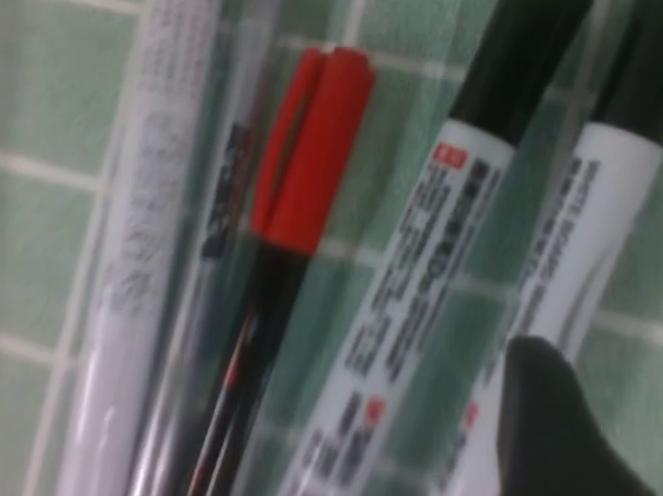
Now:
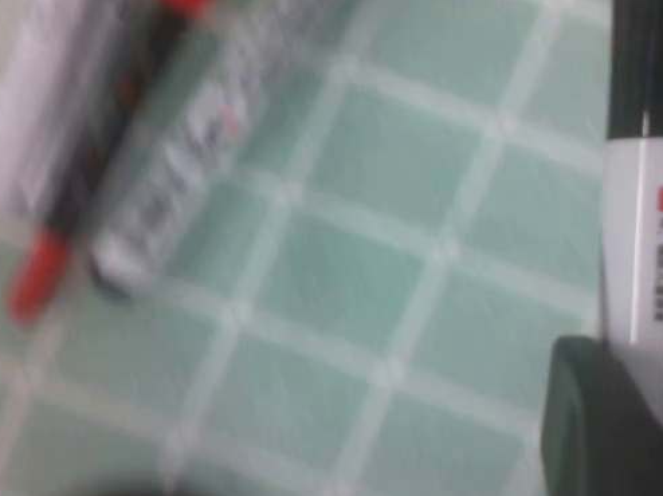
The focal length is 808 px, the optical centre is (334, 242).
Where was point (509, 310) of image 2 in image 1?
out of view
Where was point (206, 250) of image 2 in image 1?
out of view
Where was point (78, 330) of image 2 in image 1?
out of view
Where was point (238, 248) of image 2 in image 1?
out of view
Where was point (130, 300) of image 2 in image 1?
out of view
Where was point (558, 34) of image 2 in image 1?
out of view
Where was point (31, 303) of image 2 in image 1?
out of view
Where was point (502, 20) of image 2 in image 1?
out of view
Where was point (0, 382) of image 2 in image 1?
out of view
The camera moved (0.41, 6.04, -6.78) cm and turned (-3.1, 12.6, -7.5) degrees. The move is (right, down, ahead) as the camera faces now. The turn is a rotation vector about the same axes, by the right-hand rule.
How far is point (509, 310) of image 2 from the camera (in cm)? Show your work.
In image 1: out of view, so can't triangulate
Depth by eye ≈ 23.9 cm
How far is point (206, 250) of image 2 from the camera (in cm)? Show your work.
In image 1: out of view, so can't triangulate
Depth by eye ≈ 24.2 cm
